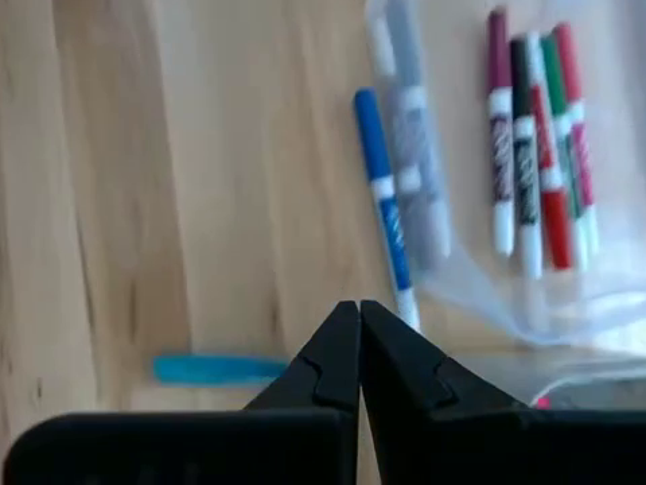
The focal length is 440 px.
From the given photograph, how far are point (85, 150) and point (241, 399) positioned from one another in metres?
0.14

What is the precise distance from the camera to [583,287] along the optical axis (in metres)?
0.26

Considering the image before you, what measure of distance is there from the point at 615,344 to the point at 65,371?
0.30m

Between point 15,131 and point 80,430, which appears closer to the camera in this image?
point 80,430

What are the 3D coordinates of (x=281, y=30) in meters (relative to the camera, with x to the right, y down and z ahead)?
(-0.021, -0.109, 0.223)

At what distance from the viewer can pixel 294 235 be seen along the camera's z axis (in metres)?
0.22

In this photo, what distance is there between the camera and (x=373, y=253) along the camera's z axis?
0.755ft

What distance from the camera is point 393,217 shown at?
226mm

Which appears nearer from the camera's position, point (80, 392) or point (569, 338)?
point (80, 392)

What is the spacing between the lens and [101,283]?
195mm

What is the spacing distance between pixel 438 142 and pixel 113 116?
0.17m

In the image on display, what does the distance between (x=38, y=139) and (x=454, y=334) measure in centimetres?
22.6

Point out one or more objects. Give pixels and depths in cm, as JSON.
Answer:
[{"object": "blue marker", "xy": [382, 193], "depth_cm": 22.6}]

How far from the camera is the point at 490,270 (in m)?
0.25

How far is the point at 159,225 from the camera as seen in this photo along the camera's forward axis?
20.3 centimetres

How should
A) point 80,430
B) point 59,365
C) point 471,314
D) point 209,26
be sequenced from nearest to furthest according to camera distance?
point 80,430 < point 59,365 < point 209,26 < point 471,314

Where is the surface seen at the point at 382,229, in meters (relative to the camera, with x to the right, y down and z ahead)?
(0.031, -0.007, 0.229)

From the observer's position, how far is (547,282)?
0.26 m
